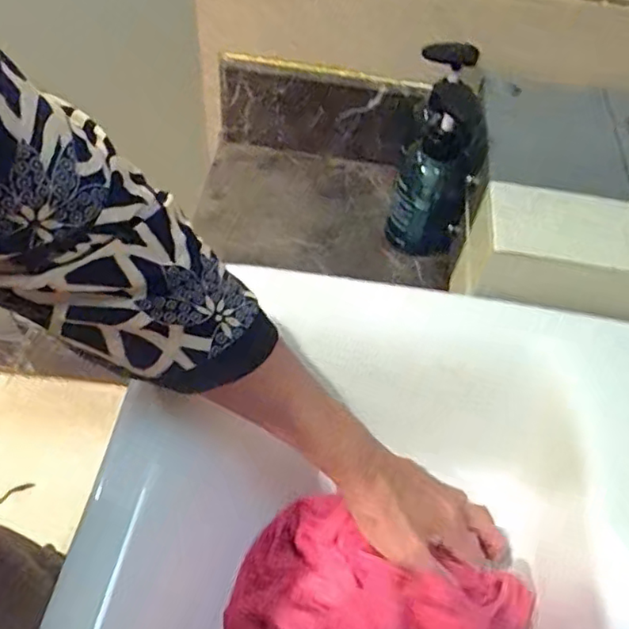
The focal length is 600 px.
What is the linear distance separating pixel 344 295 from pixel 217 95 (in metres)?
0.334

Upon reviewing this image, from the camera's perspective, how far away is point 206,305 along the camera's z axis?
1.042ft

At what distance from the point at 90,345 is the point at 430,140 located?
1.168 feet

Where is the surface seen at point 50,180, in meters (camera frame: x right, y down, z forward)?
(-0.111, -0.056, 0.250)

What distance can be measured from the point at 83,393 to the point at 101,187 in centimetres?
112.2

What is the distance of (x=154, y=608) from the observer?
37.9 cm

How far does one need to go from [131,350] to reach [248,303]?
0.069m

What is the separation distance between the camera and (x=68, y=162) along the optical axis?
259 mm

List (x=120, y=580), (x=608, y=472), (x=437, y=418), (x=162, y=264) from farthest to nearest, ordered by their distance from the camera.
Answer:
(x=437, y=418) → (x=608, y=472) → (x=120, y=580) → (x=162, y=264)

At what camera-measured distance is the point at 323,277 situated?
0.469m

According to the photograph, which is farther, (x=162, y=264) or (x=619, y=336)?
(x=619, y=336)

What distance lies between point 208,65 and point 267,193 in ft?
0.497

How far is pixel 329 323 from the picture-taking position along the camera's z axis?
47.9cm

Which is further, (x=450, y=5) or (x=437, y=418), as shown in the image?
(x=450, y=5)

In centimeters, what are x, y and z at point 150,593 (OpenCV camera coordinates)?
(-10.5, 17.8, 38.0)

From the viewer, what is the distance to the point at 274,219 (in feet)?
2.100

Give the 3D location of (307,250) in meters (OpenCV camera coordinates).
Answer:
(-0.007, -0.067, 0.627)

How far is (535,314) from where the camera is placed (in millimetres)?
453

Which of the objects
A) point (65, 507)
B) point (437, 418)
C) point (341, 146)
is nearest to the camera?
point (437, 418)

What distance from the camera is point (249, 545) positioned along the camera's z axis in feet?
1.322

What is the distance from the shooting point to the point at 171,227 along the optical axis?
308 millimetres

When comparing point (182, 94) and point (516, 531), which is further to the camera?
point (182, 94)

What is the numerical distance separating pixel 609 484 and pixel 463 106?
312 millimetres
